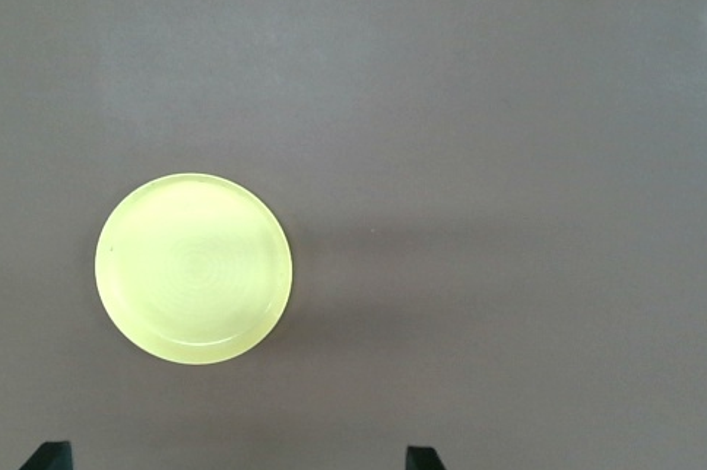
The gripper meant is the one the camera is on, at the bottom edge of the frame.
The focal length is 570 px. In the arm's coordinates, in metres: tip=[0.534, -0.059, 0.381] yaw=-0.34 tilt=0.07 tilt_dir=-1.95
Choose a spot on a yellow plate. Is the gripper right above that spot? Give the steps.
Yellow plate: at (195, 272)
Going straight down, the gripper lands at: (266, 242)
Offset right in the image ≈ -0.069 m
Offset up in the image ≈ -0.029 m
Image right, in the arm's axes = (cos(yaw), sin(yaw)) = (cos(-0.34), sin(-0.34)) = (0.943, -0.333)
Image up, in the arm's axes = (-sin(yaw), cos(yaw)) = (0.333, 0.943)
Move = offset right × image right + offset up × image up = -0.069 × (0.943, -0.333) + (-0.029) × (0.333, 0.943) = (-0.075, -0.004) m
Goal = tip + move = (0.534, -0.059) + (-0.075, -0.004) = (0.459, -0.063) m
Distance to move = √((-0.075)² + (-0.004)²) = 0.075 m
Lined up (within 0.02 m)? 0.075 ≥ 0.02, so no
